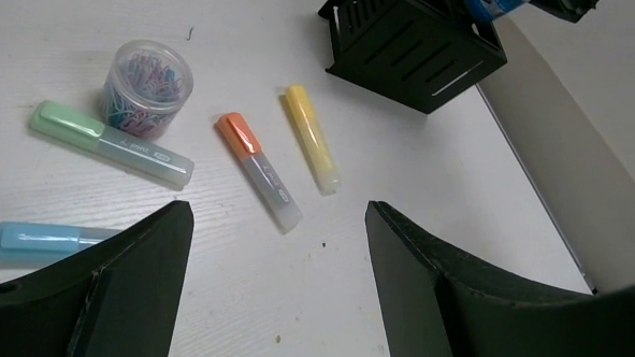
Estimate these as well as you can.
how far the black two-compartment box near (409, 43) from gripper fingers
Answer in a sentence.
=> The gap between the jaw tips and the black two-compartment box is about 0.395 m.
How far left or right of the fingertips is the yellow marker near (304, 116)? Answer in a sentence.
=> I need to move sideways to line up with the yellow marker near (304, 116), and the move is 0.017 m to the right.
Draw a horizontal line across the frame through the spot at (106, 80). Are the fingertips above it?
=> No.
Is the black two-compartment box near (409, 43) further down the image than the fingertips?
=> No.
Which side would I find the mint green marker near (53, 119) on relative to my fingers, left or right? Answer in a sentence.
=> To grasp the mint green marker near (53, 119), the jaws have to slide left.
